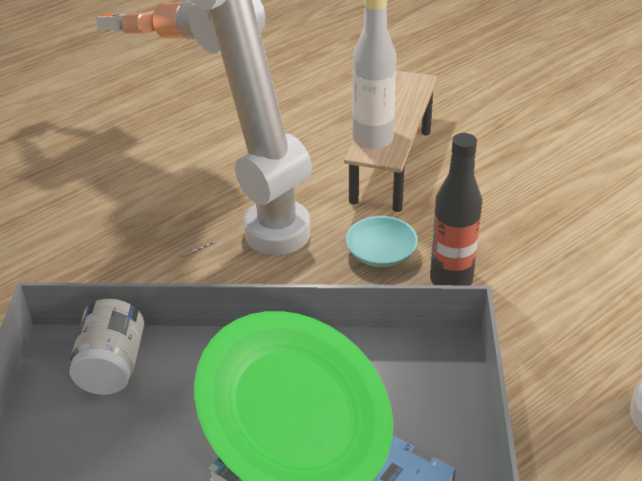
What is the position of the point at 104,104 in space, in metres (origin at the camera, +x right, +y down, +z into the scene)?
(-0.376, -0.236, 1.673)

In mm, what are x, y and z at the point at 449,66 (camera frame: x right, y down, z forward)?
(233, -316, 1746)

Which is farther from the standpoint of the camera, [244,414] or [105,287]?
[105,287]

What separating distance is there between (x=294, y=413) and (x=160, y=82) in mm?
846

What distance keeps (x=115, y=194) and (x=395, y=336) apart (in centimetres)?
51.6

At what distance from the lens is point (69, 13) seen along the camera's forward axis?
1.924 meters

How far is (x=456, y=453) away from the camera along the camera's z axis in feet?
3.623

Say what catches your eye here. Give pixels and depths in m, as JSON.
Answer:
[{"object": "jar", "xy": [106, 346], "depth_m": 1.142}, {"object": "plate", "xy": [292, 402], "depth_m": 1.081}, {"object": "bottle", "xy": [374, 80], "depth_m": 1.322}]

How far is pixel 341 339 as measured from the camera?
45.23 inches

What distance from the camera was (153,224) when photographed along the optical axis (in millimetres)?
1426

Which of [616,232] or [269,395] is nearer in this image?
[269,395]

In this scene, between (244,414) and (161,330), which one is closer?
(244,414)

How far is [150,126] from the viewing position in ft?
5.314

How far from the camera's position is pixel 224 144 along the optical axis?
1576mm

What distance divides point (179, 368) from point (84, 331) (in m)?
0.127

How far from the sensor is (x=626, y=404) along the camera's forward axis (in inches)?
45.57

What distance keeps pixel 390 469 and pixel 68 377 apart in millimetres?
424

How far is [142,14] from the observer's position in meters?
1.366
